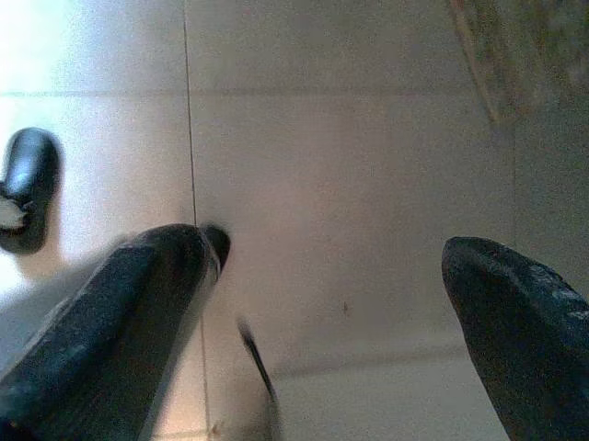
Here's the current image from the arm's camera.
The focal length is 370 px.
From the viewpoint of this photo, the tiled floor near 350,156 is 0.624 metres away.
The scene depth at the point at 500,78 is 0.640 metres.
In this photo, of the point at 99,293 and the point at 501,116, the one closer to the camera is the point at 99,293.
The estimated depth of the point at 128,71 from the camera is 0.574 metres.
From the lens, the point at 190,422 is about 0.638 metres away.
From the lens, the point at 185,191 is about 0.597 metres away.
The point at 217,380 is at a depth of 0.632 metres.
